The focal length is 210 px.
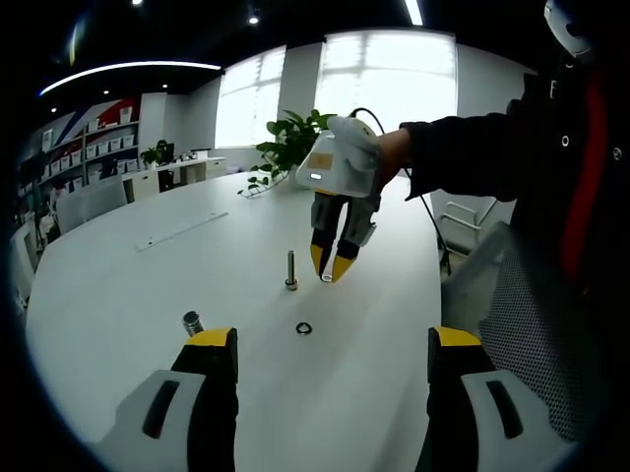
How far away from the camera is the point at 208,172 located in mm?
2662

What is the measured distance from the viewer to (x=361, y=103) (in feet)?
7.021

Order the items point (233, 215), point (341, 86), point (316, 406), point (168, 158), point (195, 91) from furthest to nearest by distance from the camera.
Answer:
point (195, 91)
point (168, 158)
point (341, 86)
point (233, 215)
point (316, 406)

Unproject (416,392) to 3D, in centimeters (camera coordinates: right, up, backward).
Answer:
(9.1, -15.8, -15.8)

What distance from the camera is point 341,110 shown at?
2285 mm

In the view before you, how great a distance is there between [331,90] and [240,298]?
111.76 inches

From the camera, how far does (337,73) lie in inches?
82.52

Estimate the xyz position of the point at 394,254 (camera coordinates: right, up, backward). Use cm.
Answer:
(14.0, -3.0, -43.0)

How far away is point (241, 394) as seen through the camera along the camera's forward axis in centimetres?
14.5

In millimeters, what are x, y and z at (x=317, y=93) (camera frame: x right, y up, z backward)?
(-152, 1983, -2323)

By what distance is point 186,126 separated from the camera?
12.431 feet

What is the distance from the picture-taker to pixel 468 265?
294 millimetres

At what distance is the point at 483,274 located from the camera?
246 millimetres

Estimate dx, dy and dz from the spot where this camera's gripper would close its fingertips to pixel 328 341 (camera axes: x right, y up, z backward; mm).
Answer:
(-4, -59, -105)

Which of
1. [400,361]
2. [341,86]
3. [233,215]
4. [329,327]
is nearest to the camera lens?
[400,361]

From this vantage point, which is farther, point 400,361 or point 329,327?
point 329,327

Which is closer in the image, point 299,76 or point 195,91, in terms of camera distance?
point 299,76

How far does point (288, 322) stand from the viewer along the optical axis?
24.2 cm

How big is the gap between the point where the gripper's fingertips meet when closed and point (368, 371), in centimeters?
11.4

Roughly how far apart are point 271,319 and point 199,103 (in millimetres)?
5447

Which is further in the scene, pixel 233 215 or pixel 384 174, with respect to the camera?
pixel 233 215

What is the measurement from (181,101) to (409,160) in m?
6.205

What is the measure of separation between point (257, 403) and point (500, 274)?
324 millimetres

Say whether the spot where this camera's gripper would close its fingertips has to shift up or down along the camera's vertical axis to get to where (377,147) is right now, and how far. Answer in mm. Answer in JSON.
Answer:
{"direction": "up", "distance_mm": 138}

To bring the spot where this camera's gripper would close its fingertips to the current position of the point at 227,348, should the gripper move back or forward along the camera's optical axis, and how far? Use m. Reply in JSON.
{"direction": "back", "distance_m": 0.035}

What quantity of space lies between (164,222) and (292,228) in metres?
0.396

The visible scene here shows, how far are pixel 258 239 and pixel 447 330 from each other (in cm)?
40.7
